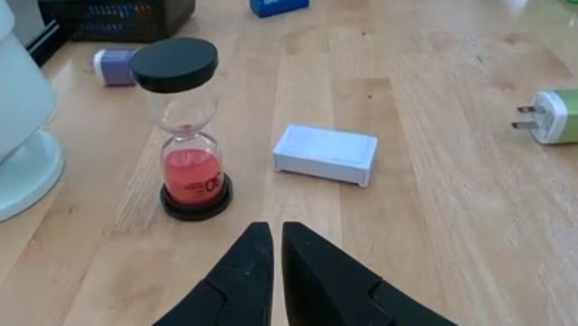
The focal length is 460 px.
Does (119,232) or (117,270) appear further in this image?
(119,232)

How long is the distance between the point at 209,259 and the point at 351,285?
0.616ft

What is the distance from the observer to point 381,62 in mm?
422

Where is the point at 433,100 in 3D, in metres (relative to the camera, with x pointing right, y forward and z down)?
(0.108, 0.369, -0.048)

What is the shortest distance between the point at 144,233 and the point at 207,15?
1.144 feet

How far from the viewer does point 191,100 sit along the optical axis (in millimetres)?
234

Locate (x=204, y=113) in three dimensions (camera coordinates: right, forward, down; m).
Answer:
(-0.047, 0.251, -0.027)

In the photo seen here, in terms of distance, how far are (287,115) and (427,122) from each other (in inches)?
3.99

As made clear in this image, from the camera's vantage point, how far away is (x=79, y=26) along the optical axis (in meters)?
0.490

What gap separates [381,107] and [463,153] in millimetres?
73

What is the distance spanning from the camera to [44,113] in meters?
0.281

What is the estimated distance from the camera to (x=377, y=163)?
312 mm

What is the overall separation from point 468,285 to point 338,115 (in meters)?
0.162

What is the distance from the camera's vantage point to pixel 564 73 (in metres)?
0.392

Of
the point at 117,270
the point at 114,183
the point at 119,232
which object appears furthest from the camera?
the point at 114,183

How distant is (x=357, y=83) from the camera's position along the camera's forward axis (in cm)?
39.4

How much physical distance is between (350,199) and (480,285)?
8.3 centimetres

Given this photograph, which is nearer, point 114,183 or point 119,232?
point 119,232

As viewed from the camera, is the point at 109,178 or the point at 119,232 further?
the point at 109,178

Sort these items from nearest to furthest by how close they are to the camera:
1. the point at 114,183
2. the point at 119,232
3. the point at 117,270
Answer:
the point at 117,270 → the point at 119,232 → the point at 114,183

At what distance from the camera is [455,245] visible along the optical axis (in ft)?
0.842

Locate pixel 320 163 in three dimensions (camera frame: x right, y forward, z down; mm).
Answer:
(18, 293, 0)

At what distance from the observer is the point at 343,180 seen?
29.7 cm
